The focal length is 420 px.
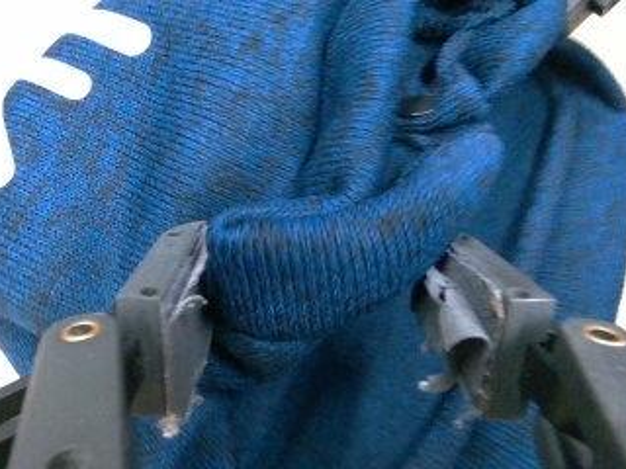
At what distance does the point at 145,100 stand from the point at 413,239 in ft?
0.323

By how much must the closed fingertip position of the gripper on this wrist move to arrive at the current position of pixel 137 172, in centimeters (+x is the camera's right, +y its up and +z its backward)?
(-5.4, 2.6, -1.4)

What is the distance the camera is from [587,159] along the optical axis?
0.183 m

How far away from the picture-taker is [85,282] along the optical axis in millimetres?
98

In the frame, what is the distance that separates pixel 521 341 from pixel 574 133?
15.0 centimetres

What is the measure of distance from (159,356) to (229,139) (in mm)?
79

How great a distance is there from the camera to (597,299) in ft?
0.486

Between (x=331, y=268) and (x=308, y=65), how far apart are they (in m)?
0.082

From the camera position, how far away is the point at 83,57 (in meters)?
0.137

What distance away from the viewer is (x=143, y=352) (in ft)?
0.219

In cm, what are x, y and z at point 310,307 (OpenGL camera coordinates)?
(-0.1, -1.5, -8.5)

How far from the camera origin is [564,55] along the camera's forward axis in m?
0.195

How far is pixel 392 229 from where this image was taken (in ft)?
0.279

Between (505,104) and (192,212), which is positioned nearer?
(192,212)

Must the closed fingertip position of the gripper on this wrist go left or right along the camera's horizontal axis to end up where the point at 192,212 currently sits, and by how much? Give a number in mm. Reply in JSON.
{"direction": "left", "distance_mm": 32}

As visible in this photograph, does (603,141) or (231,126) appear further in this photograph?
(603,141)

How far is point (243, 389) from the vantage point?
0.100 m

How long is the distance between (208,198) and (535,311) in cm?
7.9

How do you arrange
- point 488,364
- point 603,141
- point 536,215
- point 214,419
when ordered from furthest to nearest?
point 603,141
point 536,215
point 214,419
point 488,364

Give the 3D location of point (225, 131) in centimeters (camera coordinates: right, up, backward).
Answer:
(-2.7, 3.2, -12.9)

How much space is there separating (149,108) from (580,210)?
0.533 feet

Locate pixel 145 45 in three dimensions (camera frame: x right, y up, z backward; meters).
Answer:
(-0.057, 0.064, -0.138)

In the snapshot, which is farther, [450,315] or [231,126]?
[231,126]

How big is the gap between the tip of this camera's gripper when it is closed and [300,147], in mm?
39

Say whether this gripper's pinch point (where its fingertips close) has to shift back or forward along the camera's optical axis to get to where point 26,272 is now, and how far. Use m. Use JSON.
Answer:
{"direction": "back", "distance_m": 0.021}

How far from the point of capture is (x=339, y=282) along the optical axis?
0.084m

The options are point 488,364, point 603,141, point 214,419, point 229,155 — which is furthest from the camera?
point 603,141
